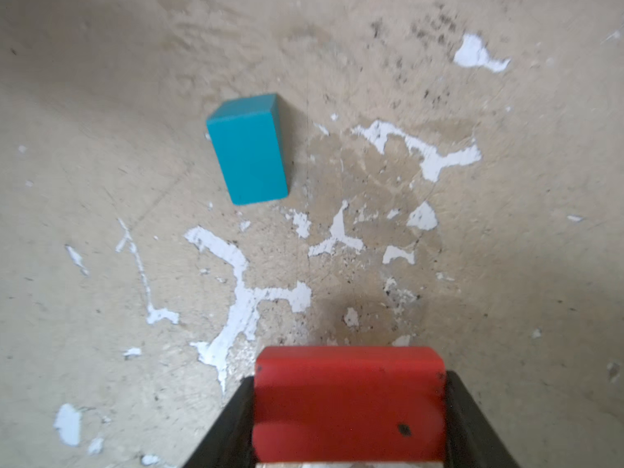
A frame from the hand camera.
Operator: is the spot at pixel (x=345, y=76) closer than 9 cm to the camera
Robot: Nope.
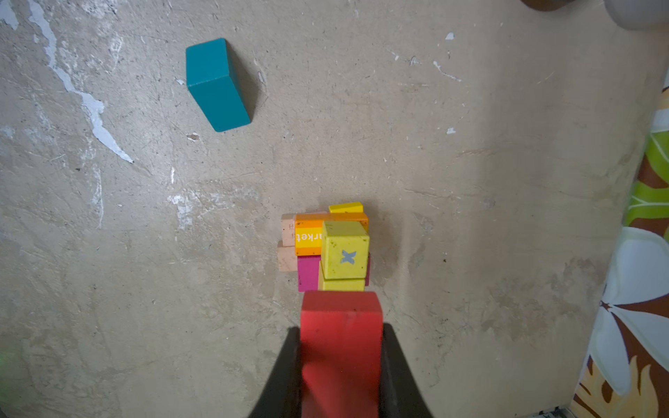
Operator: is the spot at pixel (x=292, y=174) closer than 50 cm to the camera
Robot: Yep.
